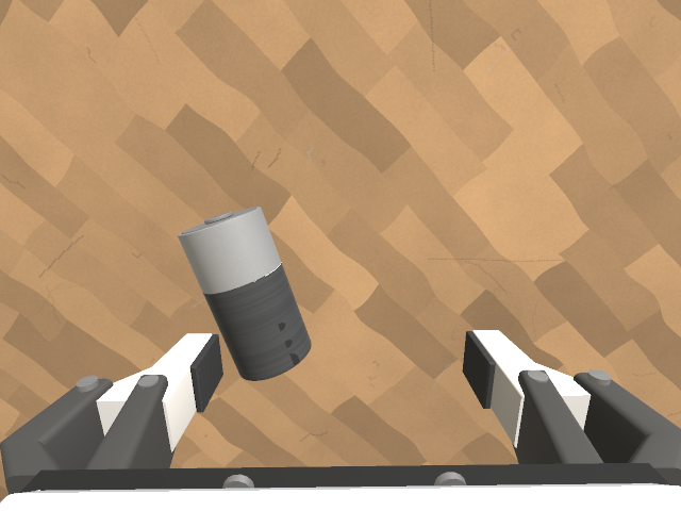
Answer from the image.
Pixel (32,101) is how far from the camera (millimetres)? Number only.
Answer:
112
Pixel (18,46) is how far from the camera (millimetres)? Number only.
Answer:
108
Pixel (97,22) is how far from the camera (millimetres)? Number only.
Answer:
106
The battery at (248,293) is how far from the camera (millimetres)? Number only.
Answer:
102
Pixel (89,182) is how far from the camera (millimetres)? Number only.
Answer:
119
Pixel (354,256) is how far from the camera (millimetres)? Number only.
Answer:
125
How far does pixel (241,116) lie from the point of view of this shot (millimetres)? Number only.
Answer:
112
